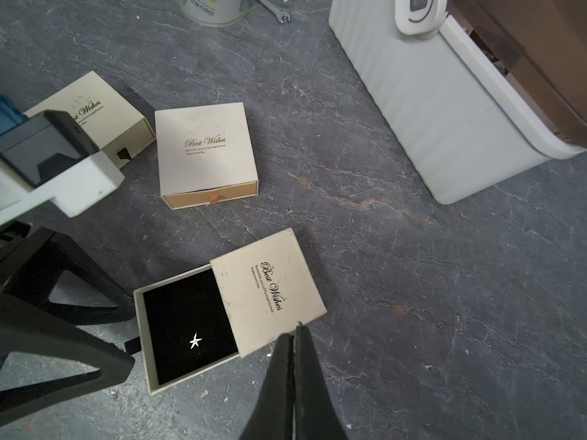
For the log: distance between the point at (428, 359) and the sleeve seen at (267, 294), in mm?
About 179 mm.
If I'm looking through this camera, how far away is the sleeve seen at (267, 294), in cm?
21.4 cm.
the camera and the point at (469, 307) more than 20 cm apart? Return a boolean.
true
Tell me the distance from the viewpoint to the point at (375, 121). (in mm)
It's roughly 336 mm from the lens.
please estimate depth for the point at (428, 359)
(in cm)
25.4 cm from the camera.
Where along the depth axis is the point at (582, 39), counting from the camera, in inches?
The depth is 6.1 in.
